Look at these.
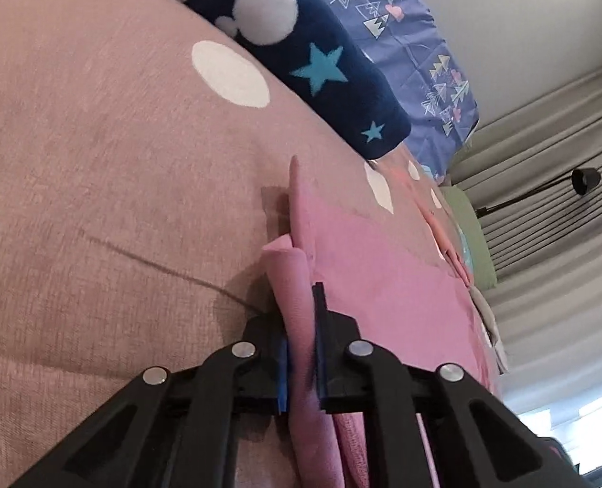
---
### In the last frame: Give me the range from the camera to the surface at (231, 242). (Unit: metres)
The depth is 0.110 meters.

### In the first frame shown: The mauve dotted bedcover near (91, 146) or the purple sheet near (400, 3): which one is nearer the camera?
The mauve dotted bedcover, by the look of it.

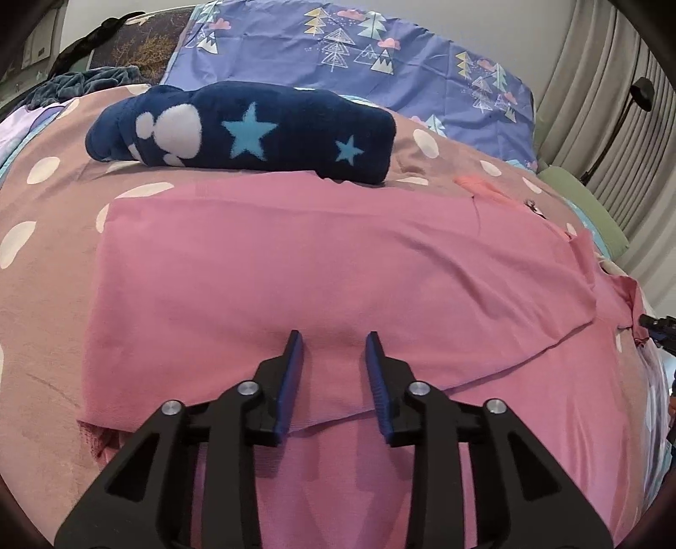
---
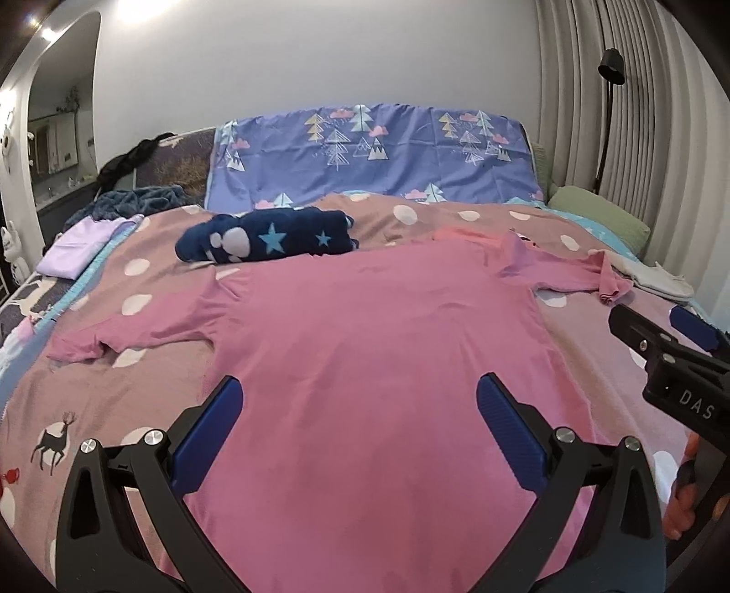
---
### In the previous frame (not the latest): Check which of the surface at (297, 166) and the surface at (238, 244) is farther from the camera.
The surface at (297, 166) is further away.

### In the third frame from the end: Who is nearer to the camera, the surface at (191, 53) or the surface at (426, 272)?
The surface at (191, 53) is nearer.

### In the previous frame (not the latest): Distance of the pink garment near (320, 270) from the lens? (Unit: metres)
It's 0.141 meters away.

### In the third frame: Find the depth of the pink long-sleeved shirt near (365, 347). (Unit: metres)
Maybe 0.286 meters.

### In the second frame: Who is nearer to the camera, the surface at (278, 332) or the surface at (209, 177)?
That's the surface at (278, 332).

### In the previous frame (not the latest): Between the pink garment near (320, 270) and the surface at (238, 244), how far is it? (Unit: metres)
They're about 0.049 meters apart.

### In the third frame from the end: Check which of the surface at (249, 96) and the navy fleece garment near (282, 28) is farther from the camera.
The navy fleece garment near (282, 28) is the farther one.

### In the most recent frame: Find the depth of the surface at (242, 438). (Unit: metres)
Roughly 0.195 meters from the viewpoint.

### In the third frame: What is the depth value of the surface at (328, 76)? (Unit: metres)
Close to 1.025 meters.

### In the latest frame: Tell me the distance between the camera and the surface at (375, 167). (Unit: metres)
Around 1.045 meters.

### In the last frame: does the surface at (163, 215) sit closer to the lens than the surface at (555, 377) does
no

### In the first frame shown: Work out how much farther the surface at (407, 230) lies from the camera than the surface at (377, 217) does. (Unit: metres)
Depth difference is 0.066 meters.

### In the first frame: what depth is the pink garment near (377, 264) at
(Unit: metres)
Its depth is about 0.203 meters.

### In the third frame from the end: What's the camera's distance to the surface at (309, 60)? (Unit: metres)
Its depth is about 0.236 meters.

